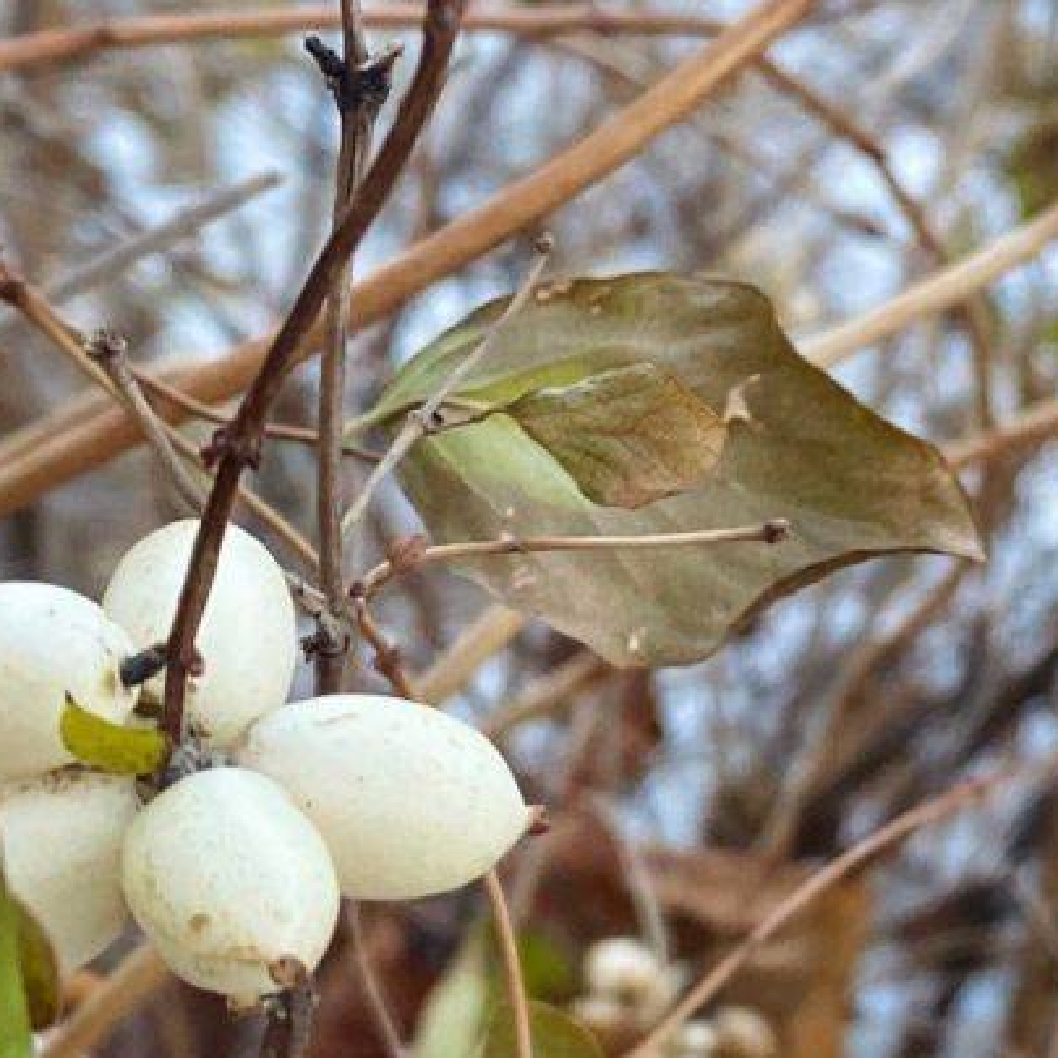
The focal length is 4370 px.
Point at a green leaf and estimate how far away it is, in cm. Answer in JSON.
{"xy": [745, 481], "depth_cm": 21.8}
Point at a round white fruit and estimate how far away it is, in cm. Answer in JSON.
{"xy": [393, 790], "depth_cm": 19.0}
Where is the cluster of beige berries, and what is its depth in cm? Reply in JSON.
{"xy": [223, 782], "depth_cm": 18.6}
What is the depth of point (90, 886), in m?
0.190
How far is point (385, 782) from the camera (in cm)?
19.0
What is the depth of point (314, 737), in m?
0.191
